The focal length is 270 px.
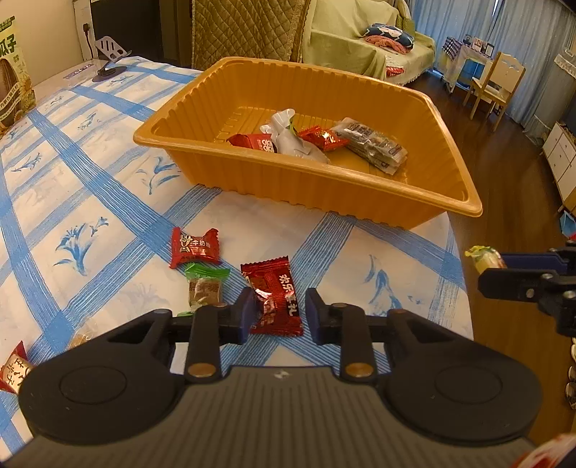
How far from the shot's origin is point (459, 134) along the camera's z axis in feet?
6.469

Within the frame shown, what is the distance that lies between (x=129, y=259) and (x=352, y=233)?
179mm

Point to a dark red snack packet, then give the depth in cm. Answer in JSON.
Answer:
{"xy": [275, 295], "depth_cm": 15.7}

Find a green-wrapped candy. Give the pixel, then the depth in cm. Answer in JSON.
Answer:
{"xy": [205, 284], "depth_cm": 16.3}

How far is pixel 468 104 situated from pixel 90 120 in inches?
146.75

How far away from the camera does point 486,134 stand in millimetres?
2135

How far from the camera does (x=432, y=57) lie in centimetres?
287.6

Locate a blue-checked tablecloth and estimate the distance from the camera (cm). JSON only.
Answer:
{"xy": [90, 180], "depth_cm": 23.2}

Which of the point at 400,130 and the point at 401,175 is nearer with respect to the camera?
the point at 401,175

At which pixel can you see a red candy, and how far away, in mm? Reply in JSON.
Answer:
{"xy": [194, 247], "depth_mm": 177}

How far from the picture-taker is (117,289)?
0.547ft

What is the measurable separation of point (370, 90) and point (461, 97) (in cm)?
352.8

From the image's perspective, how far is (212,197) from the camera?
0.226 m

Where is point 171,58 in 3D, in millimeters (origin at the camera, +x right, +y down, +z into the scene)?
(-1184, -1837, 2311)

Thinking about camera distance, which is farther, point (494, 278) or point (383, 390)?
point (494, 278)

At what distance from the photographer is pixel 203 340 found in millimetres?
73

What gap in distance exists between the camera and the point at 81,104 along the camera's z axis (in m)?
0.347

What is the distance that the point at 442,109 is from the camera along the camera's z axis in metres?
2.249

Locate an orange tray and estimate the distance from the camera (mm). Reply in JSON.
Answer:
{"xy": [324, 187], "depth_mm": 190}

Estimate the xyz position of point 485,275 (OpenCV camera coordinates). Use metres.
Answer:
(0.123, 0.029, 0.126)

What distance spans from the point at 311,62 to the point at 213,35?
113.3 centimetres
